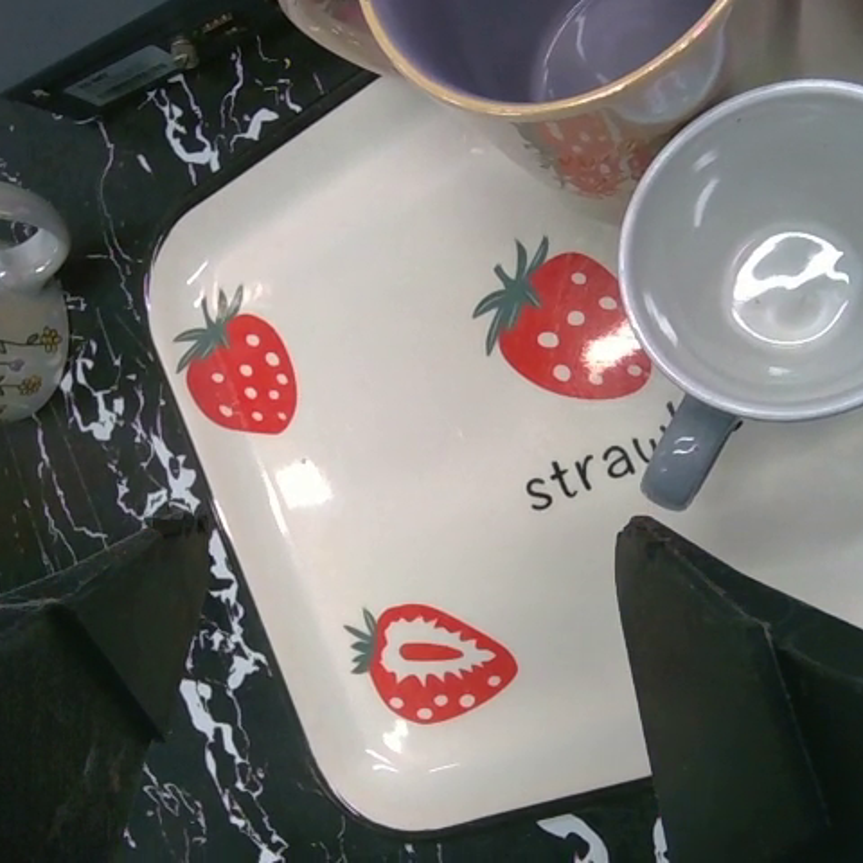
Question: Turn this photo upside down. Is the gripper then to the left or right of the blue-handled mug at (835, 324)?
1: right 2: left
Answer: 1

Question: Is the blue-handled mug's pixel x-coordinate greater than half the image width?
1: yes 2: no
Answer: 1

